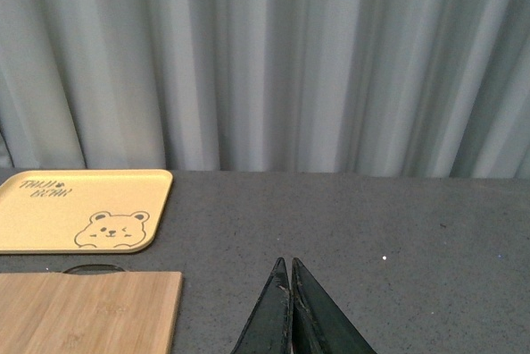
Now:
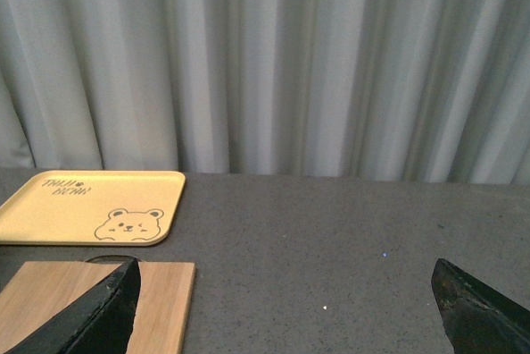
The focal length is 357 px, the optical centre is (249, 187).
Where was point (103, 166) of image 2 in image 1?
[86, 165]
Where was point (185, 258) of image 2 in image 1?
[171, 266]
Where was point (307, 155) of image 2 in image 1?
[301, 150]
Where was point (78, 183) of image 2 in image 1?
[58, 184]
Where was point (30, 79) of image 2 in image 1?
[2, 73]
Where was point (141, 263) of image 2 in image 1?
[123, 273]
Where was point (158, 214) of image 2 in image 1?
[143, 216]
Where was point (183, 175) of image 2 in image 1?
[170, 174]
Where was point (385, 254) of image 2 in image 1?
[385, 257]
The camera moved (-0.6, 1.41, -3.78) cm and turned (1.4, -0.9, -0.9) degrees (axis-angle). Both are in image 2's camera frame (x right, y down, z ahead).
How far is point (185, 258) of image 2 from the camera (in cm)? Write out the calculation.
Same point in image 1: (171, 266)
Lens distortion: small
Without the rotation = (171, 266) rotated by (-1.4, 0.9, 0.9) degrees = (175, 274)
Shift in y = 274 - 258 = 16 px
Pixels from centre = 274 - 187 = 87 px
Depth = (focal length * move down - pixels from centre * move ahead) / shift = (357 * 1.41 - 87 * (-3.78)) / 16 = (503.37 - (-328.86)) / 16 = 832.23 / 16 = 52.0 cm
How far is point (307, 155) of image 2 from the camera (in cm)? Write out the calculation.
Same point in image 1: (301, 150)
Lens distortion: small
Without the rotation = (301, 150) rotated by (-1.4, 0.9, 0.9) degrees = (307, 160)
Shift in y = 160 - 155 = 5 px, too small to triangulate
Depth: about 76.8 cm
